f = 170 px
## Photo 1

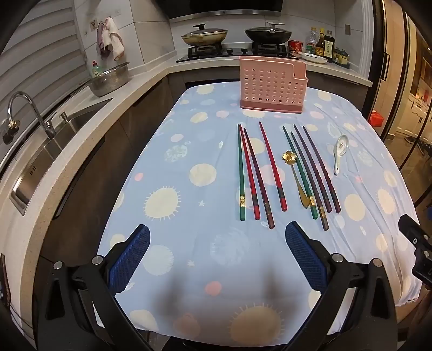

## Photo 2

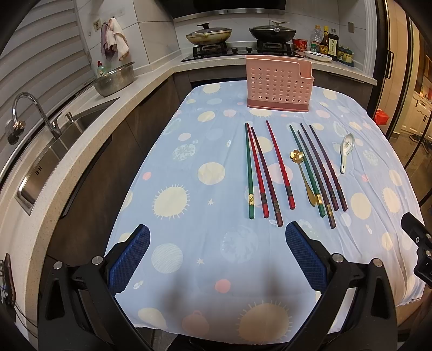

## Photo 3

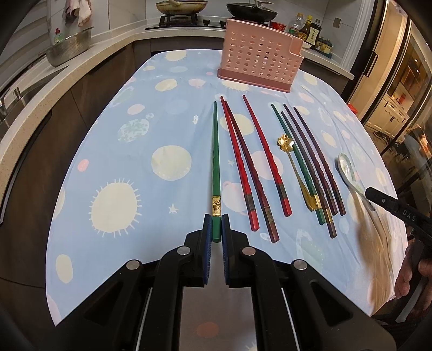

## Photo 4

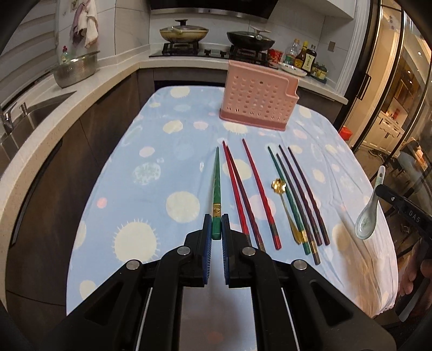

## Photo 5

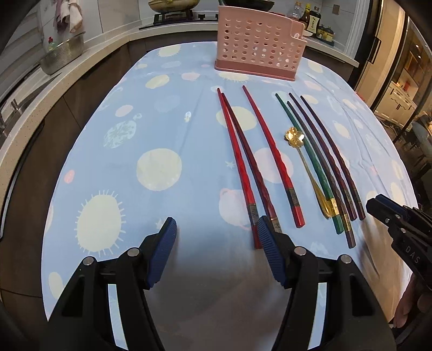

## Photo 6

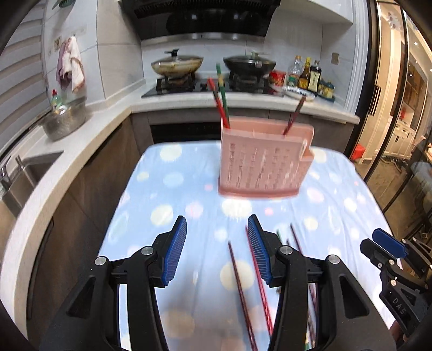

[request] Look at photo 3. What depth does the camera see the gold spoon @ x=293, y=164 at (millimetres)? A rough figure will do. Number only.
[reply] 219
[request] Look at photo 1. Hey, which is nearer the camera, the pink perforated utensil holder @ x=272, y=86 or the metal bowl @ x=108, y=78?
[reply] pink perforated utensil holder
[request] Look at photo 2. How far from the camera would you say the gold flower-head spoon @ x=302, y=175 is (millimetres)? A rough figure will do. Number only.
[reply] 270
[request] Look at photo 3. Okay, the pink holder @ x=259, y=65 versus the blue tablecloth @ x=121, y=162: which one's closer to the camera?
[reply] blue tablecloth
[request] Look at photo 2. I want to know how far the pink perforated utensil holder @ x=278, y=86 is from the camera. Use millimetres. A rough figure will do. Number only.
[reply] 370
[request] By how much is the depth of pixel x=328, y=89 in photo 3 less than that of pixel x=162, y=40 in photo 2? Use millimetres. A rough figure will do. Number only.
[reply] 398
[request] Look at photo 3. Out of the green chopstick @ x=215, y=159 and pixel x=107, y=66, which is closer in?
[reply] green chopstick @ x=215, y=159
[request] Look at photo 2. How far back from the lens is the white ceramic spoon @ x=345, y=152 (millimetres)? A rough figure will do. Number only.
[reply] 289
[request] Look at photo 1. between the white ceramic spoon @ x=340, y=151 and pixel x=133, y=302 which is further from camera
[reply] white ceramic spoon @ x=340, y=151
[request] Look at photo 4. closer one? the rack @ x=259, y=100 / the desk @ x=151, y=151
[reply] desk
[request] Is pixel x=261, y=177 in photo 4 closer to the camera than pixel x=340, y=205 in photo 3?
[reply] no
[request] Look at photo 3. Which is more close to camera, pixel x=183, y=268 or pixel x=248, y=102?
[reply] pixel x=183, y=268
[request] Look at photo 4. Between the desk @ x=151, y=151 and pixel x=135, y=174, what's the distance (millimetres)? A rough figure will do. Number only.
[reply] 61
